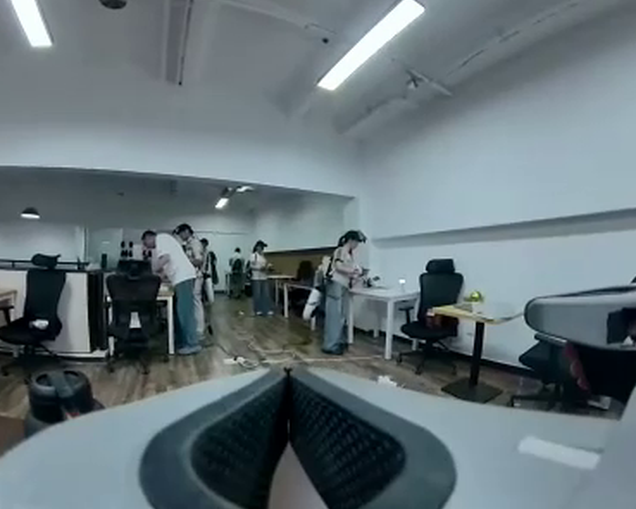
What distance separates the surface at (328, 209) from the camera? 5.06m.
Depth reading at the surface at (147, 263)? 2.15m.
Camera-wise, the surface at (466, 81) or the surface at (373, 163), which is closer? The surface at (466, 81).
I'd like to know the distance between the surface at (147, 263) and the surface at (119, 30). 2.50m.
The surface at (81, 358) or the surface at (71, 197): which one is farther away from the camera? The surface at (71, 197).
Please estimate how far the surface at (81, 358) lies from the surface at (373, 163). 4.51m.
